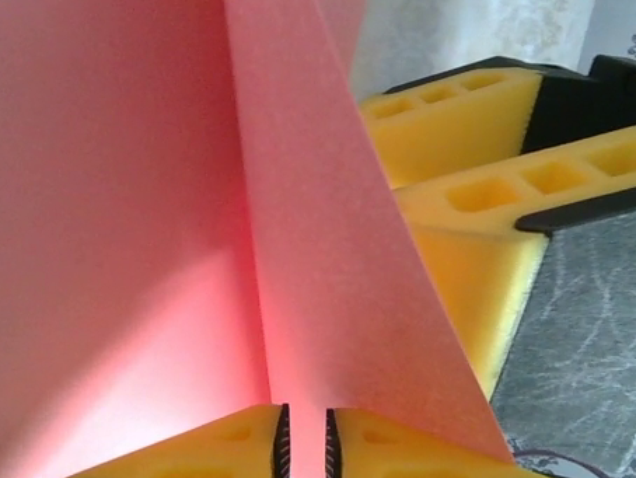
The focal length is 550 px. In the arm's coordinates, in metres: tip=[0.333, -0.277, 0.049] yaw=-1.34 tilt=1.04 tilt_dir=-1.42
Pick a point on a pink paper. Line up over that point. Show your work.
Pink paper: at (359, 335)
Spot straight below the gripper: (162, 362)
Gap right in the image ≈ 0.006 m
Gap up in the image ≈ 0.019 m
Image right, in the arm's axes = (cos(yaw), sin(yaw)) = (cos(-1.34), sin(-1.34)) = (0.229, -0.973)
Image up, in the arm's axes = (-sin(yaw), cos(yaw)) = (0.973, 0.229)
Move = gap right × image right + gap up × image up = 0.006 × (0.229, -0.973) + 0.019 × (0.973, 0.229) = (0.020, -0.001) m
Target = tip + move = (0.333, -0.277) + (0.020, -0.001) = (0.353, -0.278) m
Distance to move = √(0.020² + (-0.001)²) = 0.02002 m
Lined up to begin with (within 0.02 m)? 0.02002 ≥ 0.02, so no
